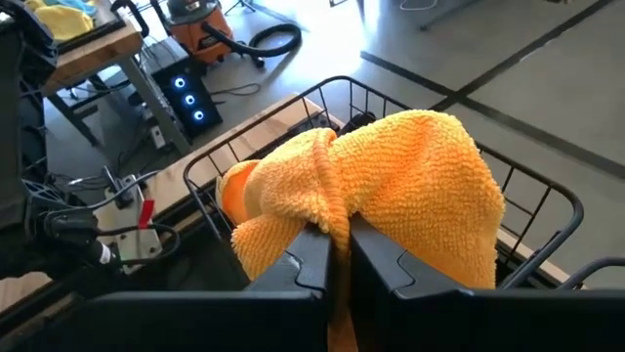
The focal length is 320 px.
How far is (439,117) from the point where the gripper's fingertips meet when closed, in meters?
0.052

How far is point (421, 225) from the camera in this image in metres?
0.102

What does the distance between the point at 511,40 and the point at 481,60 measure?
0.270 m

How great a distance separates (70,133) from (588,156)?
3.013 m

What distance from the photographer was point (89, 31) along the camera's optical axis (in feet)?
3.897

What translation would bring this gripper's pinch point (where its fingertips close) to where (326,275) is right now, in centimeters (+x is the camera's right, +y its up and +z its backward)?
(-0.7, -0.2, 4.4)

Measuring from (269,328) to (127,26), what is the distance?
1.452 metres

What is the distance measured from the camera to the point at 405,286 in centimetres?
6.1

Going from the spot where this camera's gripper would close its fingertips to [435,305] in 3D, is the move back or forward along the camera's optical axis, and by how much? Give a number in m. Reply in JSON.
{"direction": "back", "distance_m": 0.063}

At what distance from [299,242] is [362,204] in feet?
0.089

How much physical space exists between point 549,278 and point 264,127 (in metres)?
0.430

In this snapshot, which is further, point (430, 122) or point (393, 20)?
point (393, 20)

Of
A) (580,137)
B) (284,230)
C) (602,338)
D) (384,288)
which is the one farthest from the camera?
(580,137)

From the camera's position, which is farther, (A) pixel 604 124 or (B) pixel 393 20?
(B) pixel 393 20

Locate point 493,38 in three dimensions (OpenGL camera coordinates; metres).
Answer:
(1.183, 0.874, -2.041)

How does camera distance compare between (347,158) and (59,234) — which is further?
(59,234)

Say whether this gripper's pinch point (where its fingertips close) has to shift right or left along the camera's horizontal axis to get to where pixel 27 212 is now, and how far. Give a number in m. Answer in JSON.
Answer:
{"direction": "left", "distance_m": 0.279}

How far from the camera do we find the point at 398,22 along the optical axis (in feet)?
8.104

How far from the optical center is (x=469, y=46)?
2047 mm

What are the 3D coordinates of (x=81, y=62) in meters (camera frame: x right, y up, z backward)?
(-0.788, 0.383, -1.082)

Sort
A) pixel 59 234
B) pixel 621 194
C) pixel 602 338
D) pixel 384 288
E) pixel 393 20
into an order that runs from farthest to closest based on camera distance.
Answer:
pixel 393 20 > pixel 621 194 > pixel 59 234 > pixel 384 288 > pixel 602 338

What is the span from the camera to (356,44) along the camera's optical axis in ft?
7.888

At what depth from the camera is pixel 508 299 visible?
0.035 metres

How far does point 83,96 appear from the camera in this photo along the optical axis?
2.325 metres

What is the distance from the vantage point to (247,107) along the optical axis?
2.146m

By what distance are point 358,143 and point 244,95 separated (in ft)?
7.488

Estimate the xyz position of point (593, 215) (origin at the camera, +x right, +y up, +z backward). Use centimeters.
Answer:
(103.3, -15.3, -115.2)
